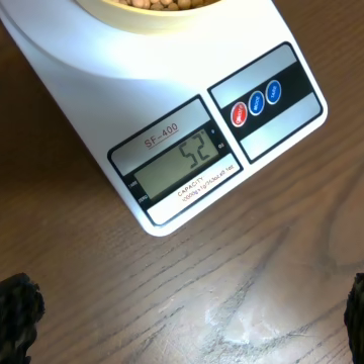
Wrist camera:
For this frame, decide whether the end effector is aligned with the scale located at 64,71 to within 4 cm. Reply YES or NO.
NO

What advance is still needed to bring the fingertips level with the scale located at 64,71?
0.115 m.

